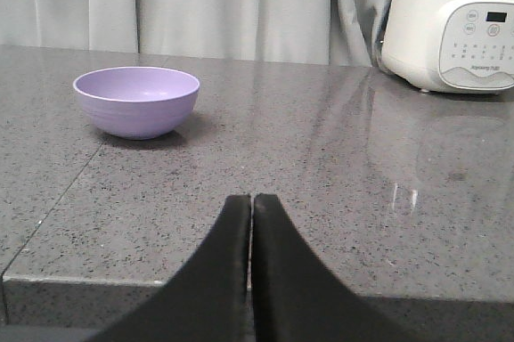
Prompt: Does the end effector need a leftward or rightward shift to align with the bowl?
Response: left

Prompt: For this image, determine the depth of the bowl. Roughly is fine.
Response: about 43 cm

